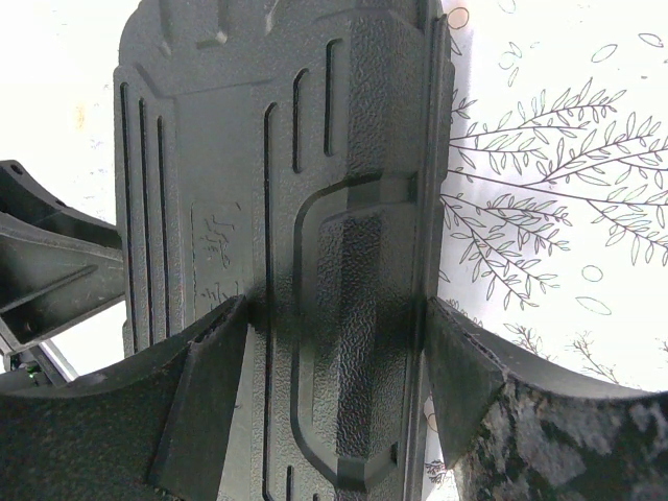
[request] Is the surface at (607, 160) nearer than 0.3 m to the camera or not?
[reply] yes
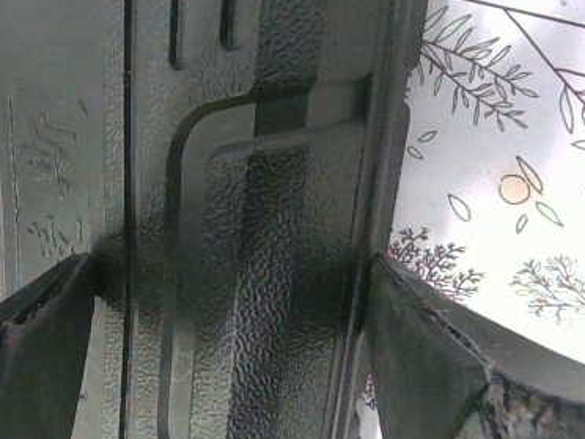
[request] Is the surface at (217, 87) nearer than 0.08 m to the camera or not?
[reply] no
